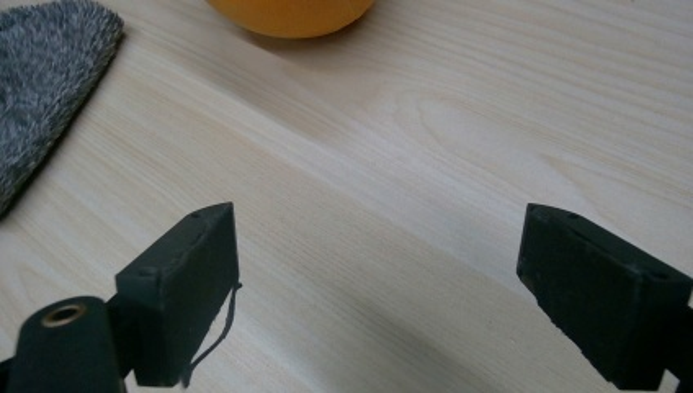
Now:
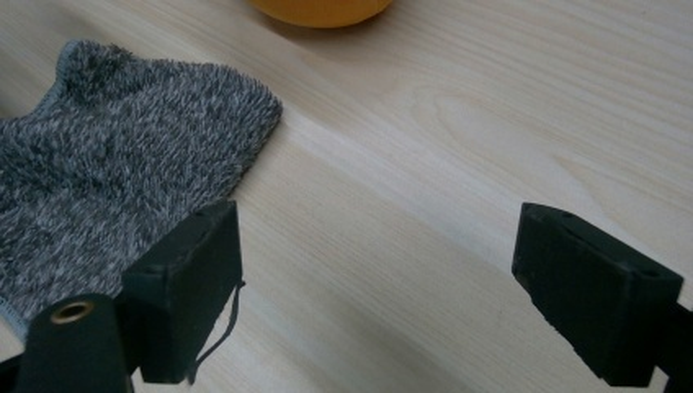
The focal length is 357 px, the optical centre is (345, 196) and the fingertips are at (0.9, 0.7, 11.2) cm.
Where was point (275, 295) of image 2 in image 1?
[260, 313]
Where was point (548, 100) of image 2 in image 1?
[535, 98]
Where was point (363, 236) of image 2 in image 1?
[347, 248]
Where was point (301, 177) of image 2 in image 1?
[284, 191]
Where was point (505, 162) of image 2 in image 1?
[492, 165]
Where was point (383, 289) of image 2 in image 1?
[368, 302]
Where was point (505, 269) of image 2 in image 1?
[496, 277]
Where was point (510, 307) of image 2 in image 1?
[501, 316]
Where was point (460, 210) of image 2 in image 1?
[445, 216]
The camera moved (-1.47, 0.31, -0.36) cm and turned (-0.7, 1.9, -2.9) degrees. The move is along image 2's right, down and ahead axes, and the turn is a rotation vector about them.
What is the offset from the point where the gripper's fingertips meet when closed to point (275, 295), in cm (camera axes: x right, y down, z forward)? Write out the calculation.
Match in image 1: (260, 313)
Lens distortion: small
Without the rotation = (260, 313) rotated by (0.7, -1.9, 2.9) degrees = (242, 304)
Parallax in x = 242 - 275 = -33 px
Pixels from centre = 242 - 345 = -103 px
Depth = (focal length × move right - pixels from centre × move ahead) / parallax = (357 × (-1.47) - (-103) × (-0.36)) / (-33) = (-524.79 - 37.08) / (-33) = -561.87 / (-33) = 17.0 cm
Right of the camera = (x - centre x) × depth / focal length = (275 - 345) × 17.0 / 357 = -3.3 cm
Down from the camera = (y - centre y) × depth / focal length = (295 - 196) × 17.0 / 357 = 4.7 cm
From the fingertips = (right, down, depth) - fingertips = (-3.3, 4.7, 17.0) - (0.9, 0.7, 11.2) = (-4.2, 4.0, 5.8) cm
Between the fingers? no
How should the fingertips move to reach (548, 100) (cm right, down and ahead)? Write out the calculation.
Match in image 1: (535, 98)
Lens distortion: small
Without the rotation = (535, 98) rotated by (0.7, -1.9, 2.9) degrees = (525, 104)
Parallax in x = 525 - 548 = -23 px
Pixels from centre = 525 - 345 = 180 px
Depth = (focal length × move right - pixels from centre × move ahead) / parallax = (357 × (-1.47) - 180 × (-0.36)) / (-23) = (-524.79 - (-64.8)) / (-23) = -459.99 / (-23) = 20.0 cm
Right of the camera = (x - centre x) × depth / focal length = (548 - 345) × 20.0 / 357 = 11.4 cm
Down from the camera = (y - centre y) × depth / focal length = (100 - 196) × 20.0 / 357 = -5.4 cm
From the fingertips = (right, down, depth) - fingertips = (11.4, -5.4, 20.0) - (0.9, 0.7, 11.2) = (10.5, -6.1, 8.8) cm
Between the fingers? no
